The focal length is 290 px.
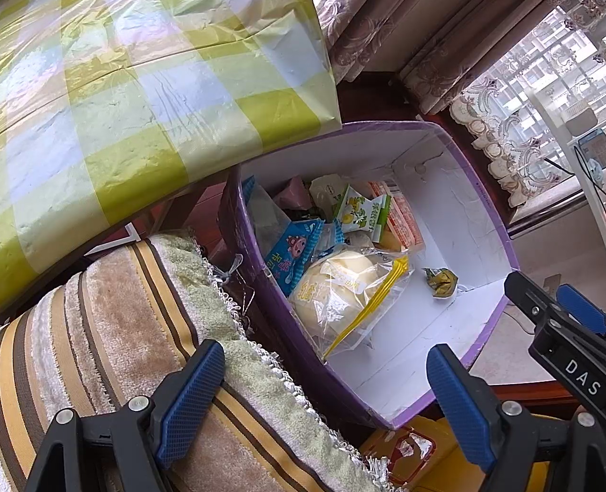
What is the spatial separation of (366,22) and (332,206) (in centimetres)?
89.9

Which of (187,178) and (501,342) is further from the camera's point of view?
(501,342)

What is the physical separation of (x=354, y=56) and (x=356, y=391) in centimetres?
110.4

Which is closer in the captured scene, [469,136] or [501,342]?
[501,342]

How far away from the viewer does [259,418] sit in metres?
0.099

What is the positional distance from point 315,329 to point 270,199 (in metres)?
0.125

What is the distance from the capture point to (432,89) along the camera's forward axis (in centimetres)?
123.7

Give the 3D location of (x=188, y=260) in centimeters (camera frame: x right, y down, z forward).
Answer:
(-6.3, 0.7, 15.3)

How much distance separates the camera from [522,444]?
43 mm

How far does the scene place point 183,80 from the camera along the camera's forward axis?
0.182 m

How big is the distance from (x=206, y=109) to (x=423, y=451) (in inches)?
29.64

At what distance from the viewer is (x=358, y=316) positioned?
17.7 cm

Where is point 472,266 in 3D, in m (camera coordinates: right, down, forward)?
(0.251, 0.027, 0.382)

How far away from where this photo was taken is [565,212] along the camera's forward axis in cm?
65.4

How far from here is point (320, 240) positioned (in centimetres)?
27.8

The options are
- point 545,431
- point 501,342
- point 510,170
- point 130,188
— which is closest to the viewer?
point 545,431

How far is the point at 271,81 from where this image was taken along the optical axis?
0.699 feet

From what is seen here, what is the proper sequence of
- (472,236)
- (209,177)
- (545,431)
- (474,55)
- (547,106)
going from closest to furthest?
(545,431)
(209,177)
(472,236)
(547,106)
(474,55)

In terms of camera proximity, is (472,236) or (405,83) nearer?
(472,236)

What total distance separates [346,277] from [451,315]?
0.258m

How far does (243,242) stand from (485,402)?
16.8 centimetres

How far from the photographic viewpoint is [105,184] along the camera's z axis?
0.450ft

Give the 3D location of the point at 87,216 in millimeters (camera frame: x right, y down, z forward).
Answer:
(-121, -19, 131)
